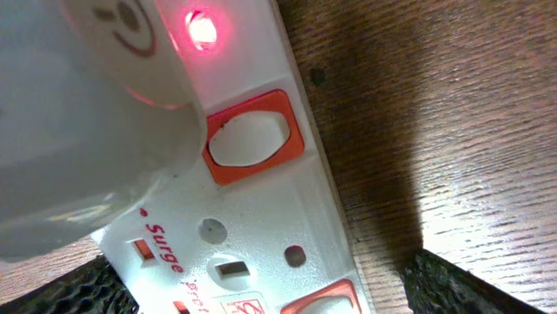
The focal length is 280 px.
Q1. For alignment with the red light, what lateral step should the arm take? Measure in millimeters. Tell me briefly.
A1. That's 14 millimetres left.

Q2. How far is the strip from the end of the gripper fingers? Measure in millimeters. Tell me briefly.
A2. I'd put it at 20 millimetres.

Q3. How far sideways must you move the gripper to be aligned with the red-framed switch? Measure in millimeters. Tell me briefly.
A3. Probably 5 millimetres left.

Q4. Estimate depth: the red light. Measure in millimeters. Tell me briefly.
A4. Depth: 54 millimetres.

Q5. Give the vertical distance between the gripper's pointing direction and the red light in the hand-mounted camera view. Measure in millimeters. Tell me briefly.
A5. Nudge it 71 millimetres up.

